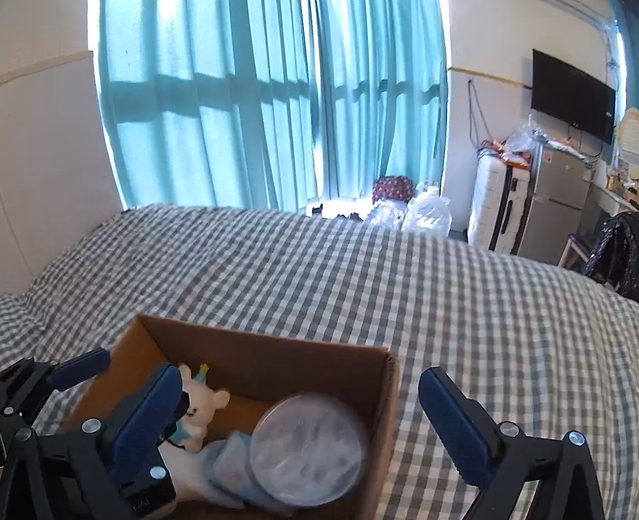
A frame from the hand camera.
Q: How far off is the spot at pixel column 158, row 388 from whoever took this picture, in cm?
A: 7.7 centimeters
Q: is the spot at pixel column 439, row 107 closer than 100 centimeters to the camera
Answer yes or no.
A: no
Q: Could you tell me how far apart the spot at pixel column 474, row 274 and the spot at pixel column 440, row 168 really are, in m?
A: 1.769 meters
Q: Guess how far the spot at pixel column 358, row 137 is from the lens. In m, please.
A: 1.965 meters
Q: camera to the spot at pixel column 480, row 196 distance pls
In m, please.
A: 1.455 meters
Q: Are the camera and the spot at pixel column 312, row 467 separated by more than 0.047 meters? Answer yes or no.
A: yes
